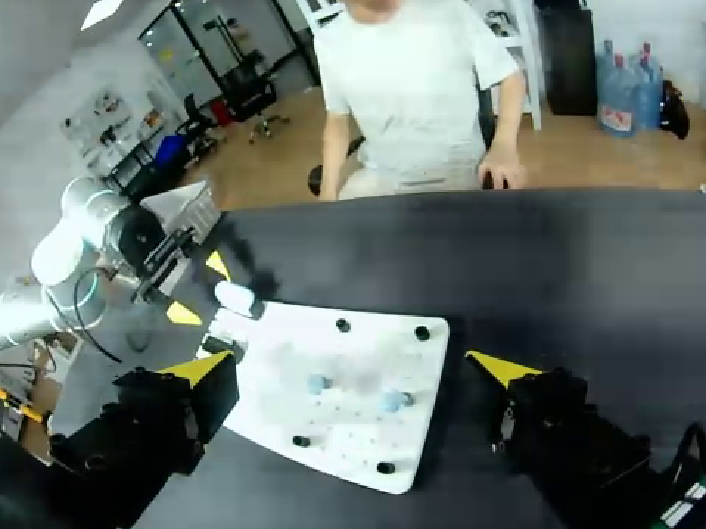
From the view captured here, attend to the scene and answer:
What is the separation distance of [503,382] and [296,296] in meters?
0.315

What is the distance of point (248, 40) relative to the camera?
3.182 meters

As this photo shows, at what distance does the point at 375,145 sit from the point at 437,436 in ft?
2.462

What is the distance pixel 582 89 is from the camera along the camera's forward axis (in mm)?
1294

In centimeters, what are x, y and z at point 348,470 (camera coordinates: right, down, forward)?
(-0.5, 17.1, 21.7)

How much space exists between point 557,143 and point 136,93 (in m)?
5.020

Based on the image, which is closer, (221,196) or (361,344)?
(361,344)

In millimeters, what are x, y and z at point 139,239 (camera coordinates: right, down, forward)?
(-267, -28, 323)

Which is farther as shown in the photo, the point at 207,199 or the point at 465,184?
the point at 465,184

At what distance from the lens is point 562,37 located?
110.2 cm

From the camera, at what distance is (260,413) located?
0.925 ft

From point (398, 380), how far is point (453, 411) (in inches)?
2.15

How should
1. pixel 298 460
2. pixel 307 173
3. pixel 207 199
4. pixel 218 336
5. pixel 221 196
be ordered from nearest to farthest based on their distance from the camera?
pixel 298 460
pixel 218 336
pixel 207 199
pixel 307 173
pixel 221 196

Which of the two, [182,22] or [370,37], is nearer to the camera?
[370,37]

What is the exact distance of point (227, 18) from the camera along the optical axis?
9.597 ft

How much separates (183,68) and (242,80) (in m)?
1.722

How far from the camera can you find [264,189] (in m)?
2.232

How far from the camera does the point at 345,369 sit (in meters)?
0.279

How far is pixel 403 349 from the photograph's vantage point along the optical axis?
269 millimetres

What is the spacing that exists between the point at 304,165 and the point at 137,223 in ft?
6.647

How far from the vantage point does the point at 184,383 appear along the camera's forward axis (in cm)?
7.2

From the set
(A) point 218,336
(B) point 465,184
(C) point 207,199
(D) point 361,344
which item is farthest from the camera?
(B) point 465,184

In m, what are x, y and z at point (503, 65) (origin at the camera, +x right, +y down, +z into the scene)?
(0.367, -0.483, 0.583)
